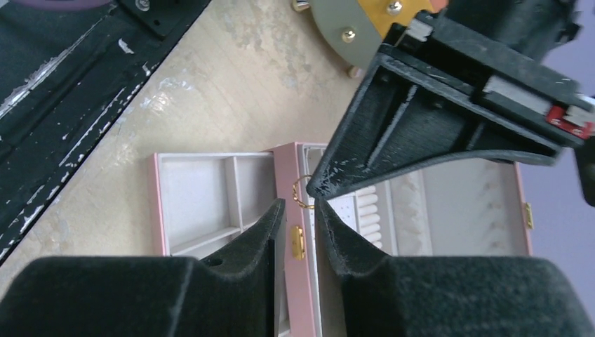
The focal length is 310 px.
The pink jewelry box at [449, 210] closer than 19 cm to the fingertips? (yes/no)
no

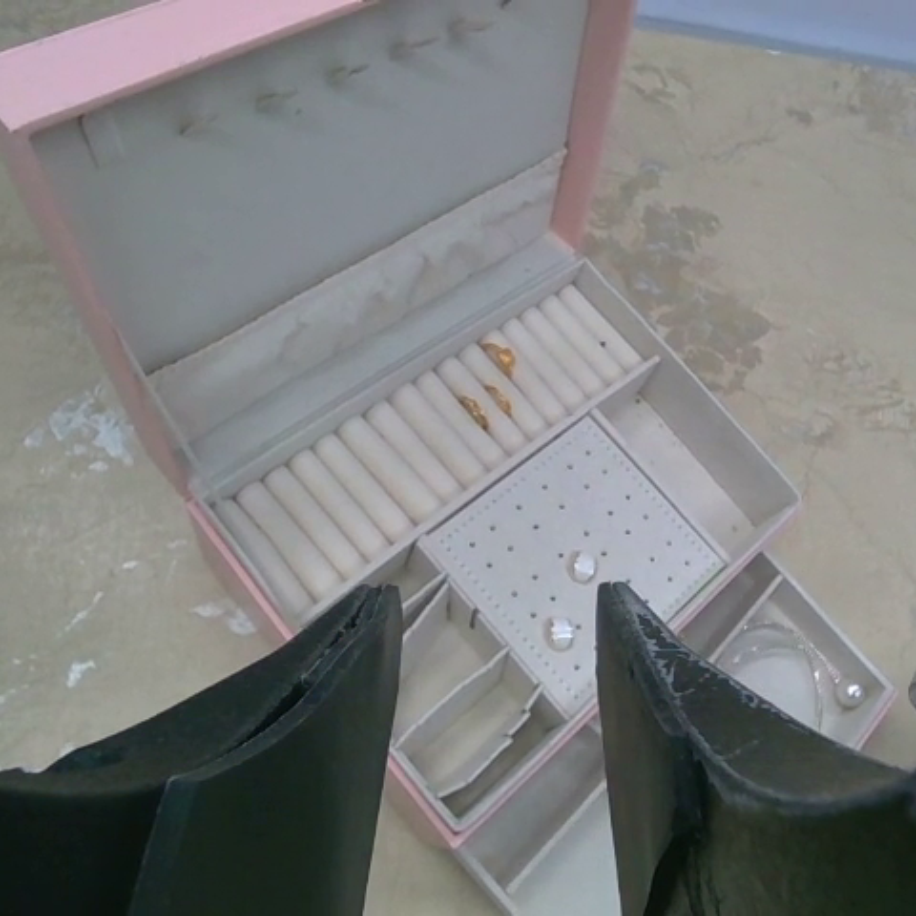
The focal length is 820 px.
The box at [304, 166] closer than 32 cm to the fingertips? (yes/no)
yes

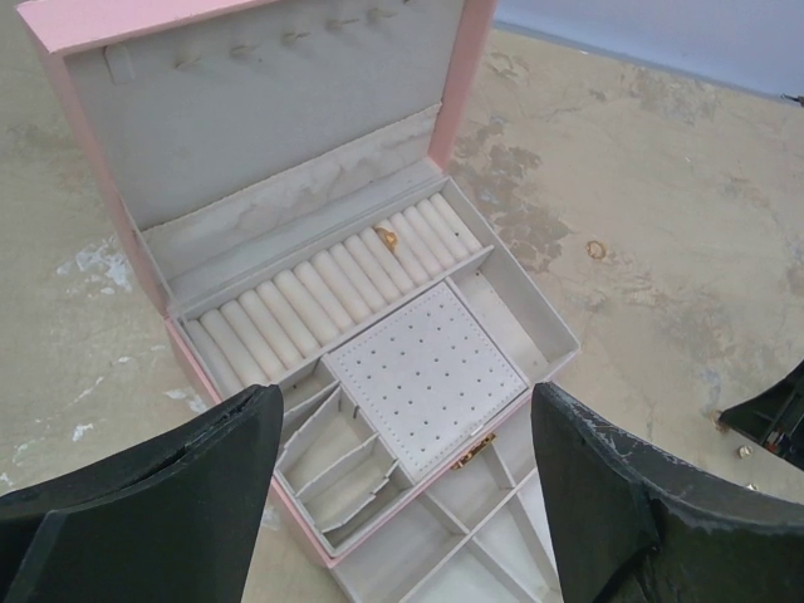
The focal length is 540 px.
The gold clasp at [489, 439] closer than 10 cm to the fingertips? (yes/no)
no

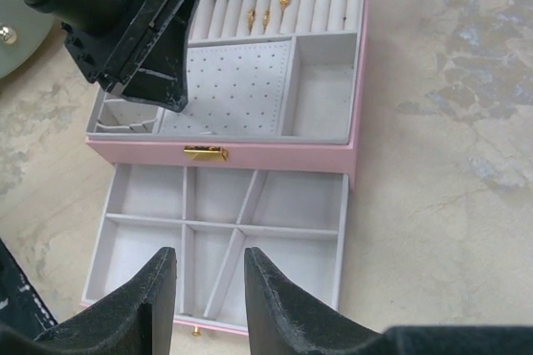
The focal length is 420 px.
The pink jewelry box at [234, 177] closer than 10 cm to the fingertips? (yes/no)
no

